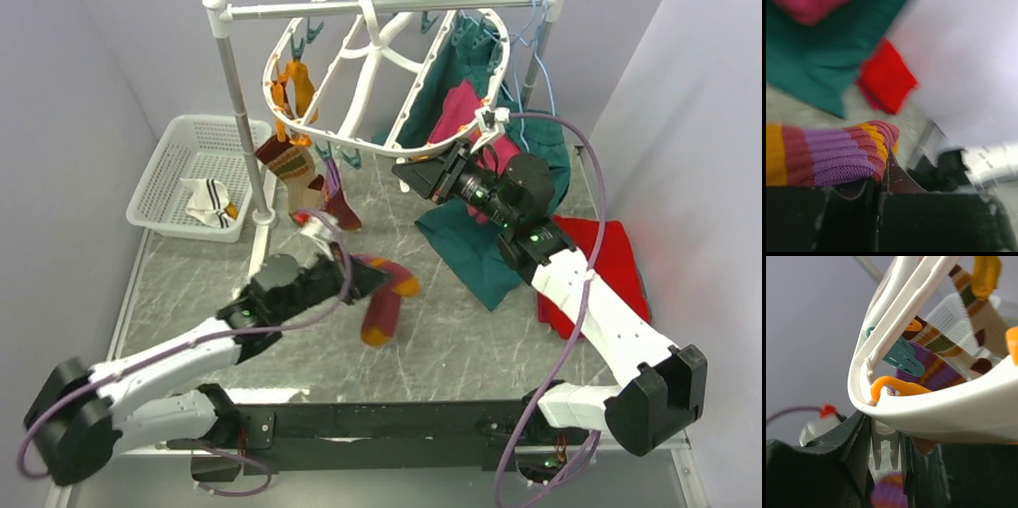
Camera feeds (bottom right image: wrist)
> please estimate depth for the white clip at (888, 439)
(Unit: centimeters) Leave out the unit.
13.1
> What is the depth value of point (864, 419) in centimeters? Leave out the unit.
11.1
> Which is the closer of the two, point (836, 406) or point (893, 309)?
point (893, 309)
